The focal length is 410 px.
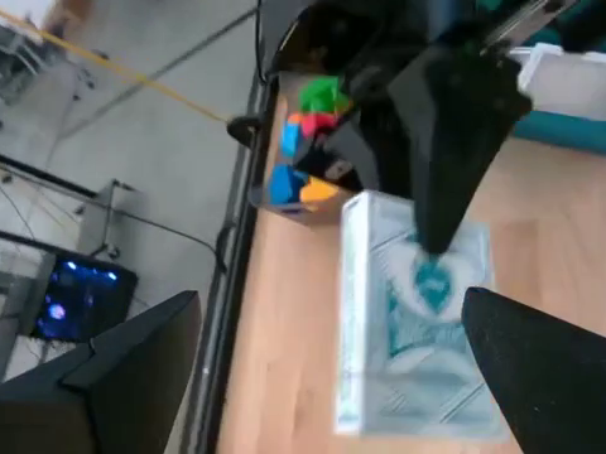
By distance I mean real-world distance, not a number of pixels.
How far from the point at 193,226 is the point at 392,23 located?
2.149m

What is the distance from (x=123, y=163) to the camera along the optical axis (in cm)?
319.7

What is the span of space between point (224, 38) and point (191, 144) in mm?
835

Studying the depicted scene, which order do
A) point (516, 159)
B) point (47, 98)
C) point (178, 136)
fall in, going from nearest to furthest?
point (516, 159) < point (178, 136) < point (47, 98)

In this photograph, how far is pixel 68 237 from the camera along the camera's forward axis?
3.045 m

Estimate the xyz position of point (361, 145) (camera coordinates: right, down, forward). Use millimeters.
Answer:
(29, -41, 208)

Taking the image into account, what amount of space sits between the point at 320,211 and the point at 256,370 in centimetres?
20.6

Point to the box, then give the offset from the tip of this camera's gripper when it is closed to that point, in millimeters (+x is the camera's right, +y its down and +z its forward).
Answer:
[414,314], offset (36, 13, 47)

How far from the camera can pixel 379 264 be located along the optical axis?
0.515ft

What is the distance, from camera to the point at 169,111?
9.736 feet

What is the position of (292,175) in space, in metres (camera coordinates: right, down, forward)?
(-0.013, -0.058, 0.466)

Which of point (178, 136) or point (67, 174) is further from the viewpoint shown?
point (67, 174)

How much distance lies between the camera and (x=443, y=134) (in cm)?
17.2

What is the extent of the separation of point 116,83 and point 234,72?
207.6 cm

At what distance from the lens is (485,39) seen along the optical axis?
170 mm

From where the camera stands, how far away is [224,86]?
2.576 m

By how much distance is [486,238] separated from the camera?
0.612 feet

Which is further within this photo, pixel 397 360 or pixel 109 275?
pixel 109 275
